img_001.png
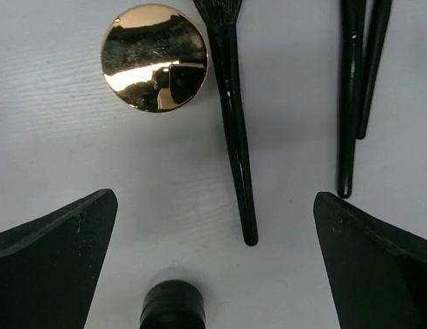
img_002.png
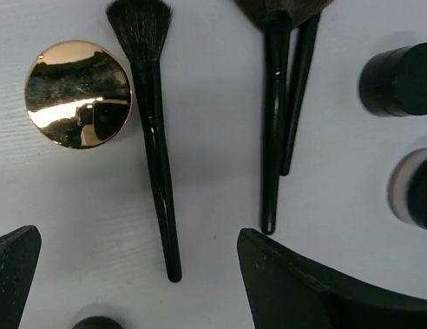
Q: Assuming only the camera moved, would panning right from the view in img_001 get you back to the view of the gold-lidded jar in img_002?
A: yes
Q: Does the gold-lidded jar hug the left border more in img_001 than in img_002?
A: no
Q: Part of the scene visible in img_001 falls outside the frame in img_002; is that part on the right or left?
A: left
